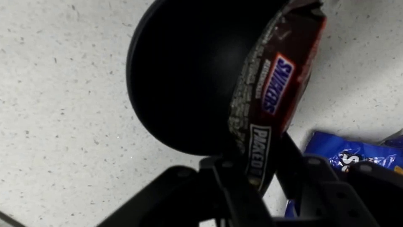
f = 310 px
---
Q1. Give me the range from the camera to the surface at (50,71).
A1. 21.3cm

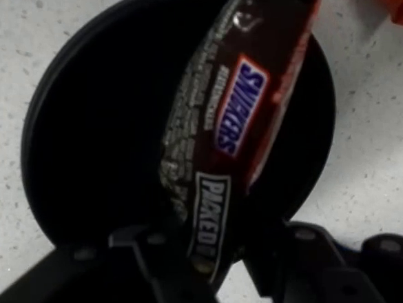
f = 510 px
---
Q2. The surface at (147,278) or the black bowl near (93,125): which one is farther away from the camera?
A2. The black bowl near (93,125)

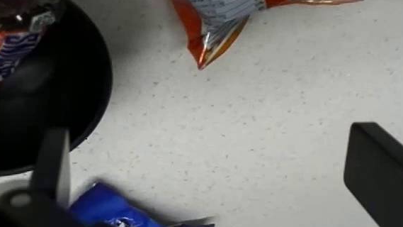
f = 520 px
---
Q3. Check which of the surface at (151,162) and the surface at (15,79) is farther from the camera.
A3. The surface at (151,162)

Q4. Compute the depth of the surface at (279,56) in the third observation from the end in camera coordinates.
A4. 12.2cm

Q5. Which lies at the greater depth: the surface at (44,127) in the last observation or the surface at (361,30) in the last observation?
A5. The surface at (361,30) in the last observation

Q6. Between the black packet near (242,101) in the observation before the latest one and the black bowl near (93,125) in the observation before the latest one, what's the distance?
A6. 8.1cm

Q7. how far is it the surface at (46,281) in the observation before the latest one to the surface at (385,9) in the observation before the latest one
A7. 20.8cm

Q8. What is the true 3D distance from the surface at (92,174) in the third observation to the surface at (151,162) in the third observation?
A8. 4.5cm

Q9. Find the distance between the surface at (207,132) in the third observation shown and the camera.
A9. 38.6cm

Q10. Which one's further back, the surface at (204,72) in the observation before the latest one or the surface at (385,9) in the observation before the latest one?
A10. The surface at (385,9) in the observation before the latest one

